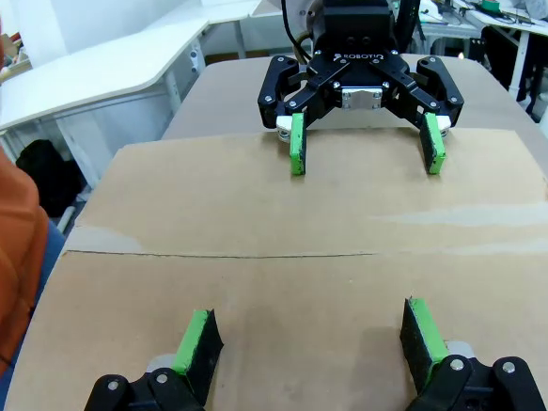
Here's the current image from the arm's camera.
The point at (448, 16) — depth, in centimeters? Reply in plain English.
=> The distance between the lens and the point at (448, 16) is 134.1 cm.
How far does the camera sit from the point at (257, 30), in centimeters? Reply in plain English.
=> Seen from the camera, the point at (257, 30) lies at a depth of 274.8 cm.
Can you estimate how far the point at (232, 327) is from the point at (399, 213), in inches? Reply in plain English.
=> The distance separating the point at (399, 213) and the point at (232, 327) is roughly 4.5 in.
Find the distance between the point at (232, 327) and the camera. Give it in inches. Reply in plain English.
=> Seen from the camera, the point at (232, 327) lies at a depth of 5.7 in.
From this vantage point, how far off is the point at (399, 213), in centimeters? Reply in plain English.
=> Looking through the camera, the point at (399, 213) is about 19.0 cm away.
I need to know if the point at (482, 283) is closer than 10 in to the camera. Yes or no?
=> Yes
